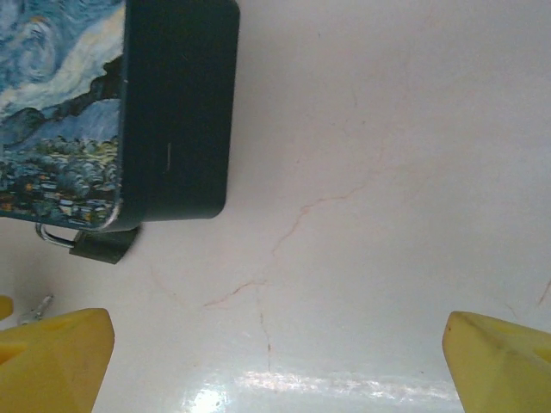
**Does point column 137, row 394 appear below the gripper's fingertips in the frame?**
Yes.

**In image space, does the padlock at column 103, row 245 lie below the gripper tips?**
No.

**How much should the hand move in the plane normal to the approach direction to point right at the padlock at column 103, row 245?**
Shift 105 mm left and 39 mm down.

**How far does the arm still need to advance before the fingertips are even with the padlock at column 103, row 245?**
It's 100 mm.

